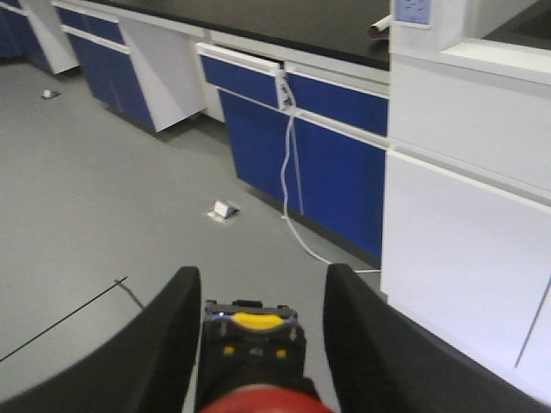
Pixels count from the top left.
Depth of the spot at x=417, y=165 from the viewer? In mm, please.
892
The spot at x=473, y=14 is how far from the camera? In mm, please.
719
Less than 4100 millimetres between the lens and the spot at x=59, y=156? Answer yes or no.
Yes.
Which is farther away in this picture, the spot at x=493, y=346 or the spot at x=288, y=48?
spot at x=288, y=48
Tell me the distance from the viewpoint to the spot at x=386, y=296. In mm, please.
1324
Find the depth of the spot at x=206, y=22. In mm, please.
1397
